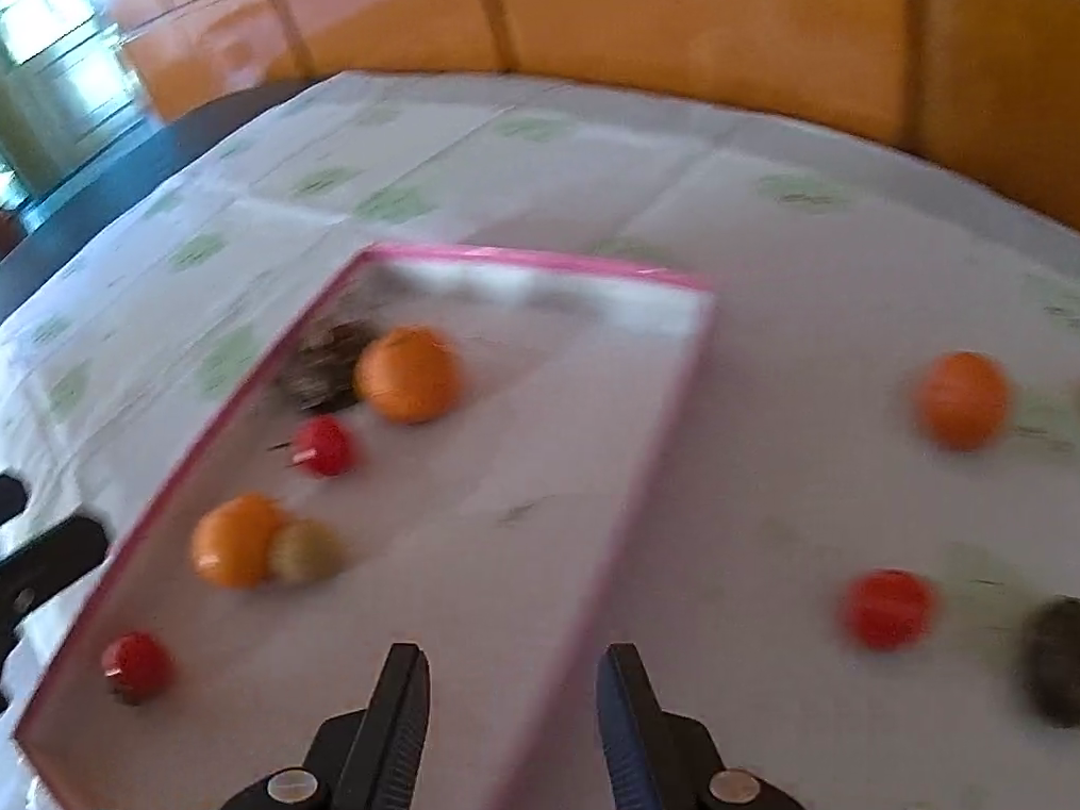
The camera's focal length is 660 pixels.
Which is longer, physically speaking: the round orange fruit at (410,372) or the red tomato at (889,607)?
the round orange fruit
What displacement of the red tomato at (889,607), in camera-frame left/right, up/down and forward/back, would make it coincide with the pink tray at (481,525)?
left: 125 mm / up: 23 mm / forward: 65 mm
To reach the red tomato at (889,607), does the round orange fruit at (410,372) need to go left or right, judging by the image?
right
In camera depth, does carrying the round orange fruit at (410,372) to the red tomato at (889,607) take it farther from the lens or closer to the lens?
closer
